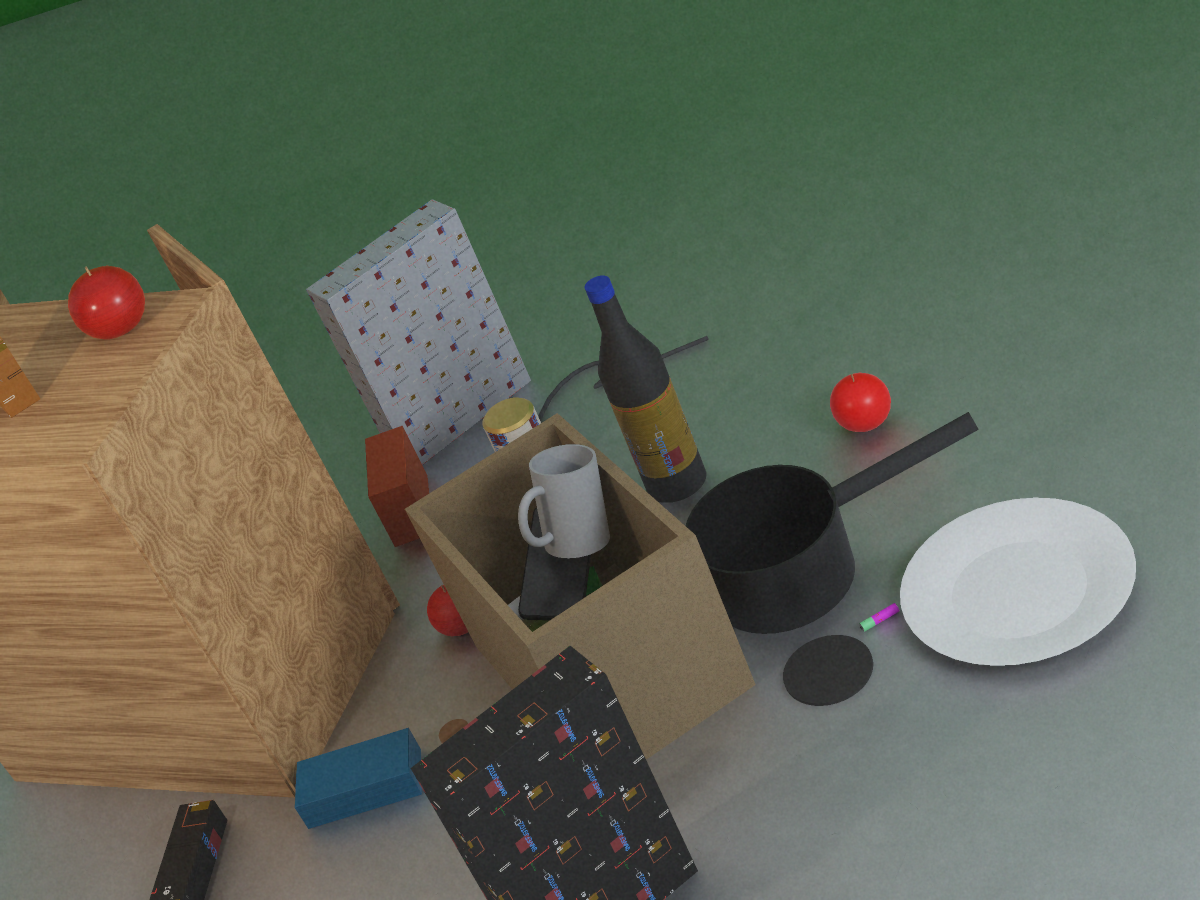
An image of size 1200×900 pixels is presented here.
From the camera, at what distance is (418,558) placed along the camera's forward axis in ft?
7.86

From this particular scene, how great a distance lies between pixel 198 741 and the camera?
83.69 inches

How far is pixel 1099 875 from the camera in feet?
5.67

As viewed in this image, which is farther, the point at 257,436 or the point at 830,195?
the point at 830,195

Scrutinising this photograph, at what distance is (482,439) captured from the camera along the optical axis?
2544 millimetres

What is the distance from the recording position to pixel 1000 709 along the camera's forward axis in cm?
191.1

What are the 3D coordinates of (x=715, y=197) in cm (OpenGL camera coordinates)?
(16.7, 36.6, -281.5)

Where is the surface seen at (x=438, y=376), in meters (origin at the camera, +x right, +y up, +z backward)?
(-0.209, 0.095, -2.512)

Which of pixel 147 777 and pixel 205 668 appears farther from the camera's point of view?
pixel 147 777

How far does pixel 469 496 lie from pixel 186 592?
328 millimetres

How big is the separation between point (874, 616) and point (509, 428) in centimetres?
52.8

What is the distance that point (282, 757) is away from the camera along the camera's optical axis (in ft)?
6.94

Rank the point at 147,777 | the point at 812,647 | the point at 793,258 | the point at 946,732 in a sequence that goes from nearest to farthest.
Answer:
the point at 946,732 → the point at 812,647 → the point at 147,777 → the point at 793,258

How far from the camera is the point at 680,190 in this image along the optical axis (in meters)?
2.86

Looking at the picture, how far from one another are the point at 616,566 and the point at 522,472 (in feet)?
0.63

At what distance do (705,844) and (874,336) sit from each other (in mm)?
791

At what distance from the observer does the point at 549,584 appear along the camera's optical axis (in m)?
2.07

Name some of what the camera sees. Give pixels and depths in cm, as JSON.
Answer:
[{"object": "plate", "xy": [1018, 581], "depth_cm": 202.9}, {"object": "coaster", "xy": [828, 670], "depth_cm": 202.0}]
